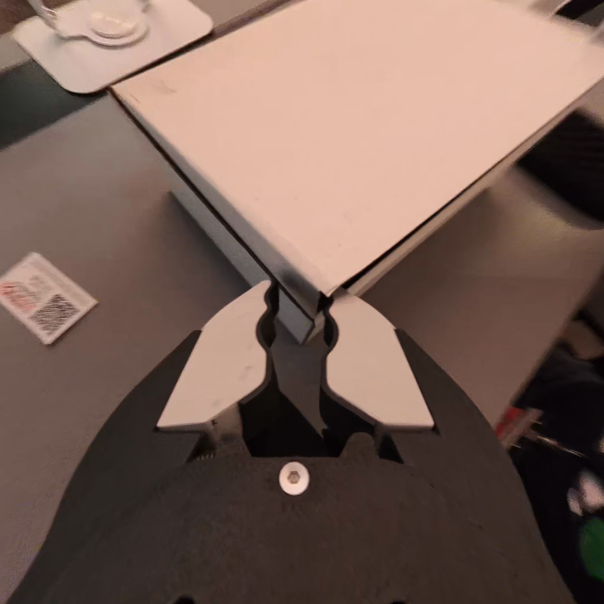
how far away is the grey table at <98, 212> from the camera in this shot
Answer:
0.273 meters.
Find the distance between the flat white box at <327, 147> and the camera.
Answer:
0.142 meters.
How much depth separates the spot at pixel <374, 344> from the small printed card at <45, 297>?
Answer:
0.156 meters.
The small printed card at <45, 297> from the spot at pixel <499, 154>, distance?
Answer:
0.377 meters.
